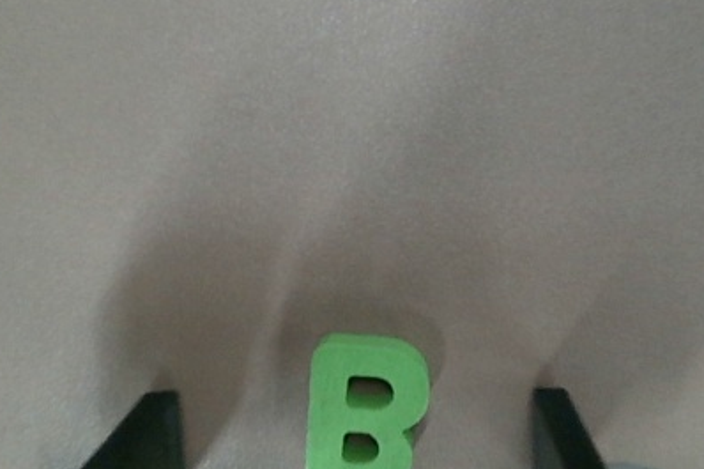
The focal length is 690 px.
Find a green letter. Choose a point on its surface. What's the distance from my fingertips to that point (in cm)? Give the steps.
Where the fingertips would meet: at (357, 409), depth ≈ 16.4 cm
Green letter: at (368, 406), depth ≈ 13.9 cm
Forward = object depth - fingertip depth = 13.9 - 16.4 = -2.5 cm
Right of the fingertips ≈ 0.4 cm
Down from the fingertips ≈ -1.0 cm
Straight-line distance = sqrt(forward^2 + right^2 + down^2) = sqrt((-2.5)^2 + 0.4^2 + (-1.0)^2) = 2.7 cm
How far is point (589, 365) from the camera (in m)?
0.147
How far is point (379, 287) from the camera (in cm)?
14.6
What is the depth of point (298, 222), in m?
0.145
